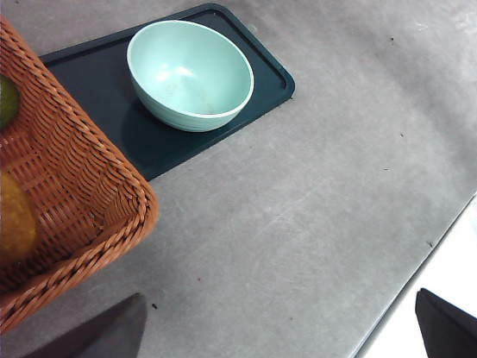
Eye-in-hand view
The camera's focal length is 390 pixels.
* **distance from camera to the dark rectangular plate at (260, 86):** 48 cm
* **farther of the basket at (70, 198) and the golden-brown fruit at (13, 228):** The basket
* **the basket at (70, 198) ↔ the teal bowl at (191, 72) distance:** 19 cm
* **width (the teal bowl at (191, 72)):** 12 cm
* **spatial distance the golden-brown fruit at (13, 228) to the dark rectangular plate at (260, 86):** 31 cm
